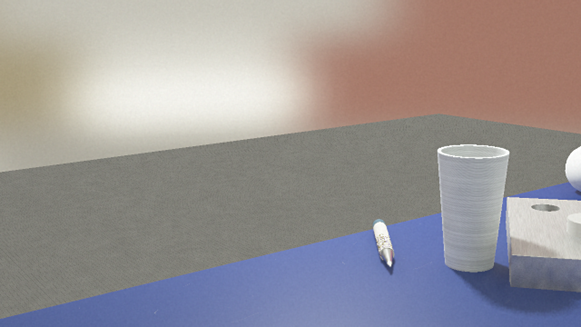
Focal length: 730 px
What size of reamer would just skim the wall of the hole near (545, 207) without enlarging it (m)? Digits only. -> 0.030
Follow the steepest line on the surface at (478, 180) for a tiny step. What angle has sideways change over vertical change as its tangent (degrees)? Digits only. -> 5
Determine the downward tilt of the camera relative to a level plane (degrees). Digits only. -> 12
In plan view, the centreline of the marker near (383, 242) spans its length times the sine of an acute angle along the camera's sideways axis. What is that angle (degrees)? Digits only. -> 2
